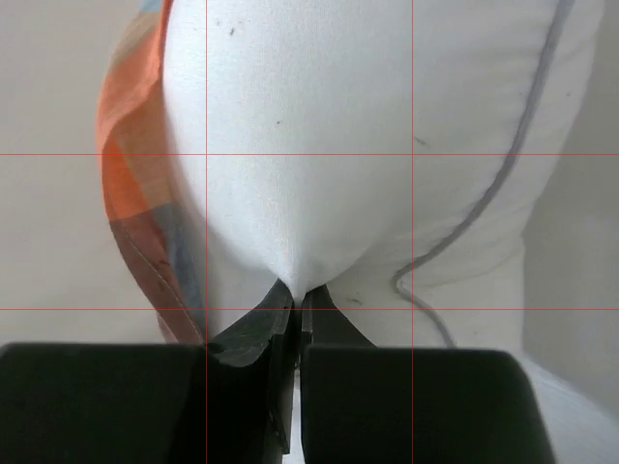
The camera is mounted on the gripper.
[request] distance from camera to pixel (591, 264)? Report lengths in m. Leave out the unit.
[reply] 0.201
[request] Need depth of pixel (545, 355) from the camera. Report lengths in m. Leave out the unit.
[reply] 0.226
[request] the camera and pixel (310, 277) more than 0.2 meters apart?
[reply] no
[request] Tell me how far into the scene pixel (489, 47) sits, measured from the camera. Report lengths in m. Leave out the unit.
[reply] 0.177
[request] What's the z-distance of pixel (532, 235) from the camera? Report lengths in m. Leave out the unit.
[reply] 0.228
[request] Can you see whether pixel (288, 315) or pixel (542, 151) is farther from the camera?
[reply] pixel (542, 151)
